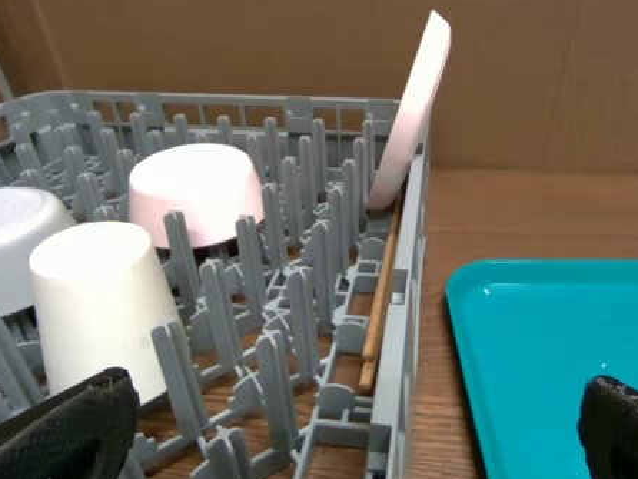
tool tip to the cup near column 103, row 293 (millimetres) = 174
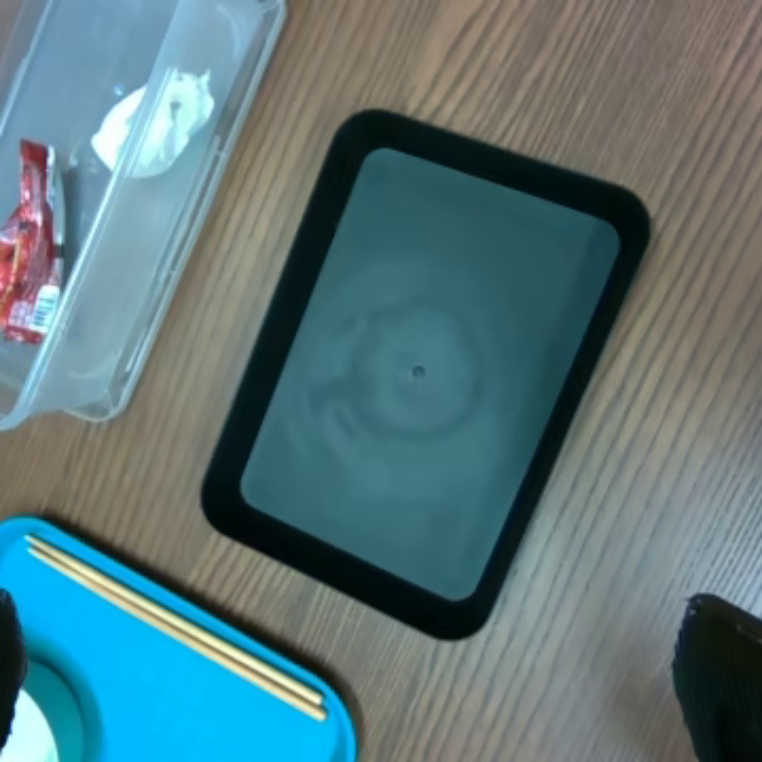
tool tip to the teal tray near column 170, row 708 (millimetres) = 439
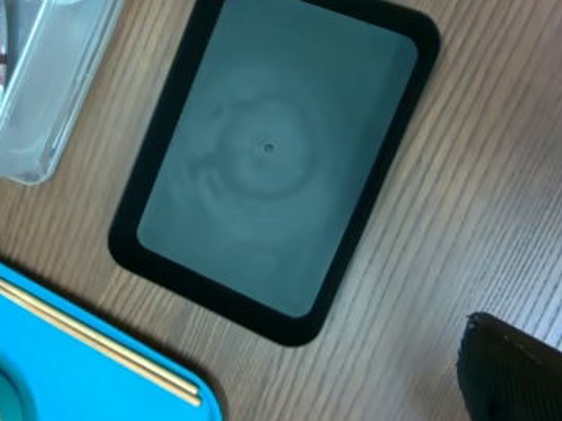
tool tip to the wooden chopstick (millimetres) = 402
